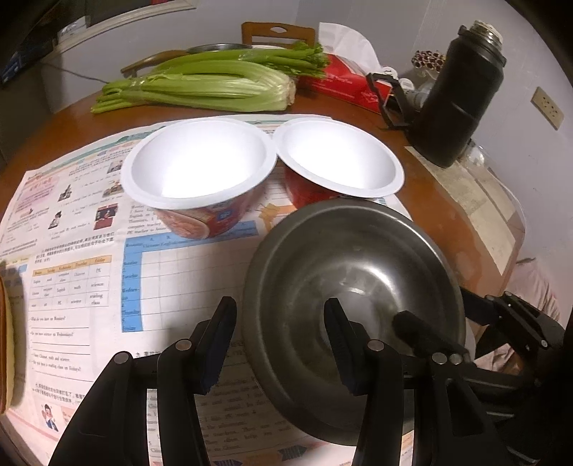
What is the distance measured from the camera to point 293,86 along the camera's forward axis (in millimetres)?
253

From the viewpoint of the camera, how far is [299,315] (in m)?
0.14

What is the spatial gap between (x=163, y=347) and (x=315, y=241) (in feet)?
0.38

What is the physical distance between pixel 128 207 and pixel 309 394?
7.75 inches

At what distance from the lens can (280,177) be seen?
0.667 ft

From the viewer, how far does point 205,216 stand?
127mm

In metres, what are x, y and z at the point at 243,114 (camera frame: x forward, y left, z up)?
(0.267, 0.055, 0.183)

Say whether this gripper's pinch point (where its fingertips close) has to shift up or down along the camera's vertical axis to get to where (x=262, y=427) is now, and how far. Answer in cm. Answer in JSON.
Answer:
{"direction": "down", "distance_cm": 7.2}

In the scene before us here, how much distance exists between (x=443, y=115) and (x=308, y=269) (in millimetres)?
331

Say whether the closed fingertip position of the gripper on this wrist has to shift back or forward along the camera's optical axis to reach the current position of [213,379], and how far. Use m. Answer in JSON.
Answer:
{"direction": "back", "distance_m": 0.056}

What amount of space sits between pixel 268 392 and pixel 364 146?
20.5 cm

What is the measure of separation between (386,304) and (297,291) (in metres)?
0.07

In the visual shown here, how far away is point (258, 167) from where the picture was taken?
14.2 cm

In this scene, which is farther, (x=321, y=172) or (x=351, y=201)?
(x=321, y=172)

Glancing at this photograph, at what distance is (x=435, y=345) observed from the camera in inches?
3.37

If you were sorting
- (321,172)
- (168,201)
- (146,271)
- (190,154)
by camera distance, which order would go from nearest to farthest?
(168,201) → (146,271) → (190,154) → (321,172)

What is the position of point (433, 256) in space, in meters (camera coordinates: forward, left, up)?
(0.132, -0.109, -0.008)

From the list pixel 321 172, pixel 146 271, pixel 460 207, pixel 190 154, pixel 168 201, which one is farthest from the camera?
pixel 460 207

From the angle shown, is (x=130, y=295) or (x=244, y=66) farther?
(x=244, y=66)

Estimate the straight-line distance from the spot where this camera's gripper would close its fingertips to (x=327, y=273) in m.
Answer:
0.04

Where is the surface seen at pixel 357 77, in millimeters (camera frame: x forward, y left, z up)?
(303, -138, 310)

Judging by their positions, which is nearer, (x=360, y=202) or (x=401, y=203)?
(x=360, y=202)

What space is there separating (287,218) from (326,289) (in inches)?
2.34

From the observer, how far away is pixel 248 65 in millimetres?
226

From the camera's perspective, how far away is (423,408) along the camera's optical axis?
0.05 m

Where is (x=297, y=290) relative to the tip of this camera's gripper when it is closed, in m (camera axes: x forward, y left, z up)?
(0.009, -0.010, 0.006)

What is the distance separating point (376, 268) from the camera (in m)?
0.15
